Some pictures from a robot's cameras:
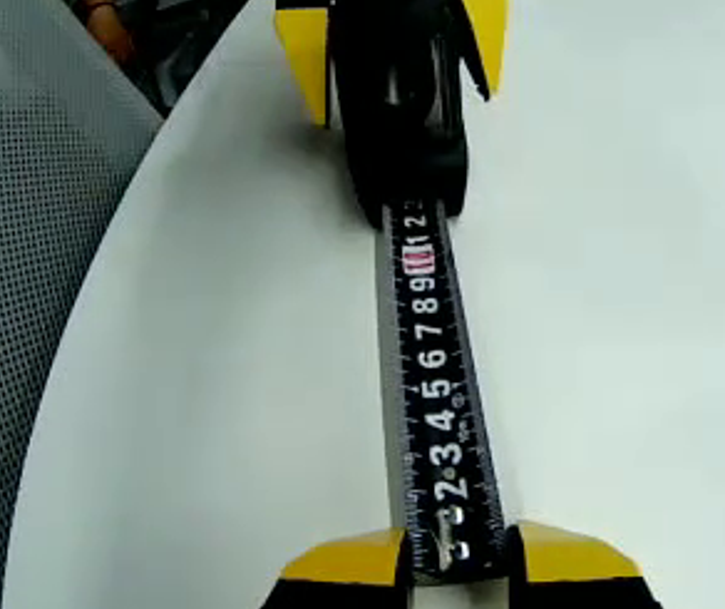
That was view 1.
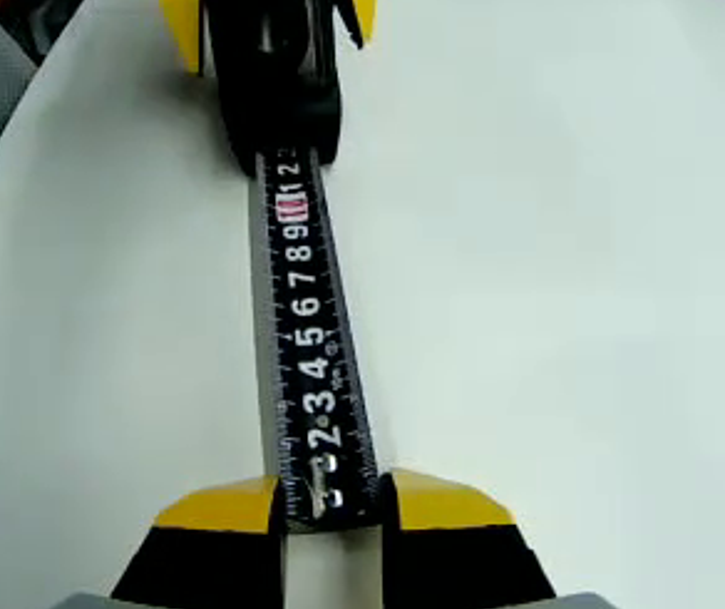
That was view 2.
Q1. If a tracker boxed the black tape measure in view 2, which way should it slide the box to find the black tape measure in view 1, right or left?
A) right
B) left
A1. A) right

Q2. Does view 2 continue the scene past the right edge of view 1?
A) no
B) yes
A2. B) yes

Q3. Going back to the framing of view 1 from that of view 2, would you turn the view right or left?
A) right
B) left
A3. B) left

